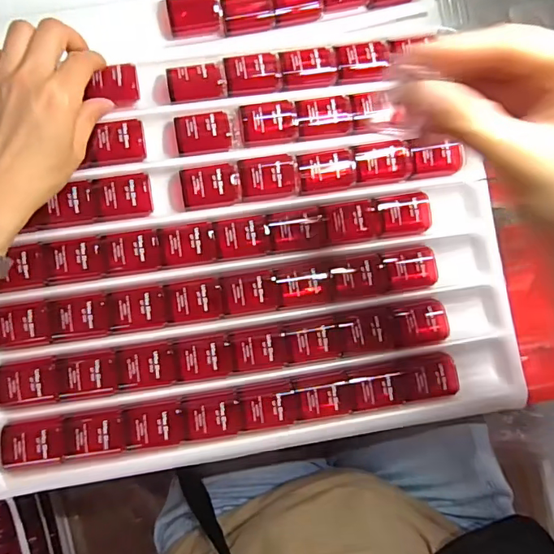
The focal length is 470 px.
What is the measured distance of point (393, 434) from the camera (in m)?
0.479

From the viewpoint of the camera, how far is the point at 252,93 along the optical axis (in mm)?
360

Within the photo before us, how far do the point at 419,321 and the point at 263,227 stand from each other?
13.4 centimetres

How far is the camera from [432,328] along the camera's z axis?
36.0 centimetres

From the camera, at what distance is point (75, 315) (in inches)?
12.73

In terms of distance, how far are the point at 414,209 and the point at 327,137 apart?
0.086 metres

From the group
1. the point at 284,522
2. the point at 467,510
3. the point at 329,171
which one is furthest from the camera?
the point at 467,510

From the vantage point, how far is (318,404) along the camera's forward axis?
0.346 metres

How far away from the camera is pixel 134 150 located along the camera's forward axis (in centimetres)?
33.5

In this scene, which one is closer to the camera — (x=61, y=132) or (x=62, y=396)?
(x=61, y=132)

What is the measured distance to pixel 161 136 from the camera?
0.354m

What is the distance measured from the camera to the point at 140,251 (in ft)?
1.083

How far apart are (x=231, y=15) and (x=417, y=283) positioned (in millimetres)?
265

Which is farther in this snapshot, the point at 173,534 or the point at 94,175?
the point at 173,534

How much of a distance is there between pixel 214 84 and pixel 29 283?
19.7 cm

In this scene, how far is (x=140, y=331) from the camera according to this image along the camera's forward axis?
32.9 cm

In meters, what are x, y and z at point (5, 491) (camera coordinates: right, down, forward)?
(-0.185, 0.145, 0.315)

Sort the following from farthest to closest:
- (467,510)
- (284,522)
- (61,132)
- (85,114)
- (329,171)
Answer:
(467,510) → (284,522) → (329,171) → (85,114) → (61,132)

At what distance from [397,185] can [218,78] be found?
0.522 feet

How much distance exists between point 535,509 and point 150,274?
2.502 feet

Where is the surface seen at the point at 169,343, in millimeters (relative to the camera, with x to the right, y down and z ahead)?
(-77, 46, 332)

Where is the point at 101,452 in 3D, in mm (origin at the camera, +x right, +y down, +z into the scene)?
(-121, 119, 321)

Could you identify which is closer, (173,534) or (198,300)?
(198,300)
